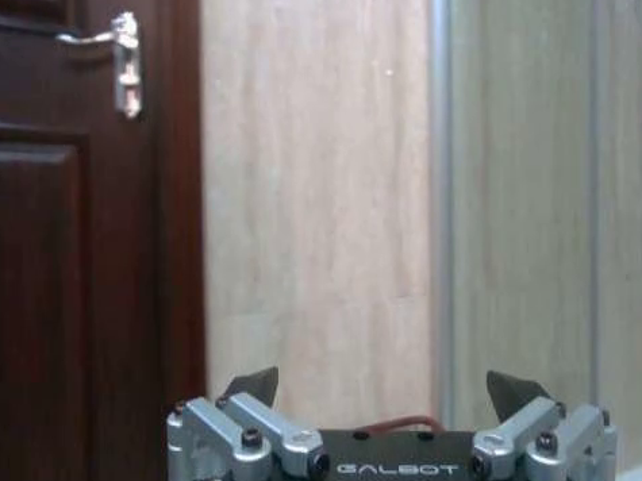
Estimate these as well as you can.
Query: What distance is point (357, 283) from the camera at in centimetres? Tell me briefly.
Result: Somewhere near 92.2 cm.
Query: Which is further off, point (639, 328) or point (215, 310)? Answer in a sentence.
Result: That would be point (215, 310).
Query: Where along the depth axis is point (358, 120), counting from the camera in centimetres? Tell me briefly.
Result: Around 91.9 cm.
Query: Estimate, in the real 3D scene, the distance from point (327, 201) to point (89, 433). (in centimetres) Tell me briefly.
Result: Roughly 54.6 cm.
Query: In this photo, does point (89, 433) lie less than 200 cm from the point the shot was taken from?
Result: Yes
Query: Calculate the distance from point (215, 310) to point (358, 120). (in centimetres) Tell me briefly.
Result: 40.2 cm
